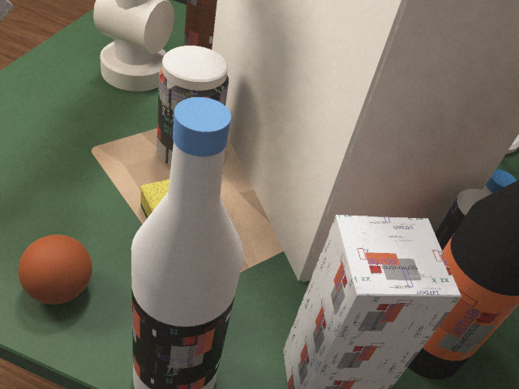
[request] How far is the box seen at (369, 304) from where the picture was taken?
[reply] Approximately 343 millimetres.
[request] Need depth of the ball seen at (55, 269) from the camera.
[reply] Roughly 476 millimetres.
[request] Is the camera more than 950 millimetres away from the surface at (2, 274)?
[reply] no
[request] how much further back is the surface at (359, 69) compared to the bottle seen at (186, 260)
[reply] Approximately 93 millimetres.
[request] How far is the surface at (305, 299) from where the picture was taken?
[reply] Estimated at 451 millimetres.
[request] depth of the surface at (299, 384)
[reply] 456 millimetres, roughly.
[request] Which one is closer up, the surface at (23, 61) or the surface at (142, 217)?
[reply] That would be the surface at (142, 217).
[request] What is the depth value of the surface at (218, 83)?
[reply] Around 601 millimetres.
